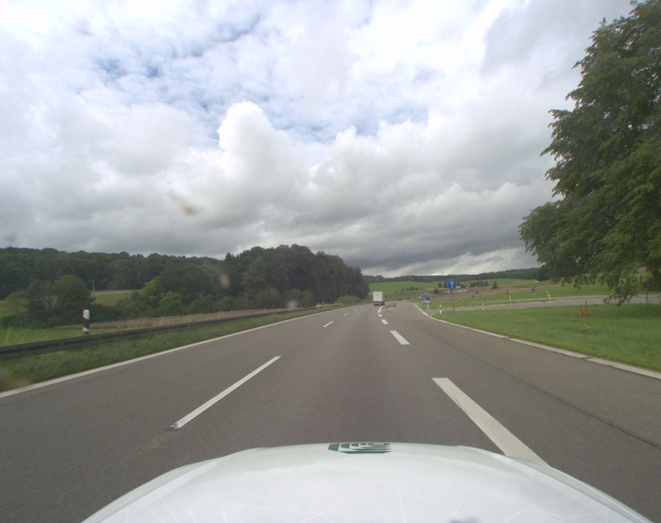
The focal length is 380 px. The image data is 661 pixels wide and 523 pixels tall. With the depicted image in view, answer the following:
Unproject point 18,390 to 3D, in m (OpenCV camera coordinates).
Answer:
(-5.51, 2.28, 6.87)

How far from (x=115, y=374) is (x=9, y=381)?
1.67 m

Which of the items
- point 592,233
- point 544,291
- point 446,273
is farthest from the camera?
point 544,291

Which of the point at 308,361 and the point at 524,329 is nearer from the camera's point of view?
the point at 308,361

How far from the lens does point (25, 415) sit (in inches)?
203

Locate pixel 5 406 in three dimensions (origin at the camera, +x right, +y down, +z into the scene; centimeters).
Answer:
(-479, 213, 573)

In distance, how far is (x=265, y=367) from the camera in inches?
338

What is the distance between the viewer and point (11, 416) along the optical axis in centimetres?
518

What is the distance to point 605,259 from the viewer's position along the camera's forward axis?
1744 cm

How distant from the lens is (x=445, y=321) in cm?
2508

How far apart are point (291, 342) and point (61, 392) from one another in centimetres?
783

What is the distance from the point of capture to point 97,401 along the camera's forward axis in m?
5.92

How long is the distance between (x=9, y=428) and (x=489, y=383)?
274 inches

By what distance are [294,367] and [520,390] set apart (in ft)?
15.5

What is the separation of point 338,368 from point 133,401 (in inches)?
160

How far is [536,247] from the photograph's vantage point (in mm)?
24308

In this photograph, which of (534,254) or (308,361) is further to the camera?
(534,254)

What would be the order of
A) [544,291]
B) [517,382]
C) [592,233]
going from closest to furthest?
1. [517,382]
2. [592,233]
3. [544,291]

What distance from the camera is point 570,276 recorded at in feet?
71.5

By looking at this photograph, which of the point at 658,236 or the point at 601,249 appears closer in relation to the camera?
the point at 658,236

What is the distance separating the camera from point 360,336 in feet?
51.4

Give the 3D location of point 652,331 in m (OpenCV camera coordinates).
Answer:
(9.88, 2.10, 10.83)

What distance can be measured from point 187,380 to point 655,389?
8.20 meters
